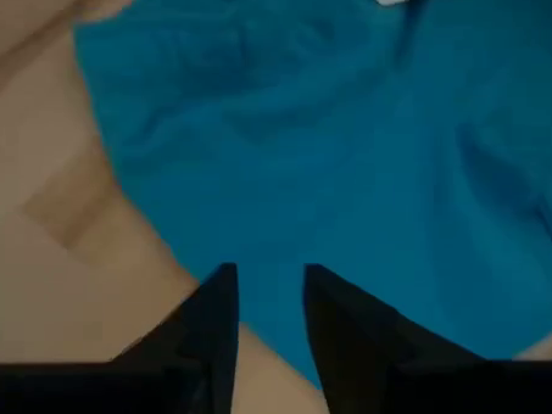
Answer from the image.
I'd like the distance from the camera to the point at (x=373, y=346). 65 mm
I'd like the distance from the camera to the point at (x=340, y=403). 80 mm
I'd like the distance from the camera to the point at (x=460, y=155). 240 mm
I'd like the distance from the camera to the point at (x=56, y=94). 174 mm
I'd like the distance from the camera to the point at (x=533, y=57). 266 mm
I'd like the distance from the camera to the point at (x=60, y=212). 170 mm
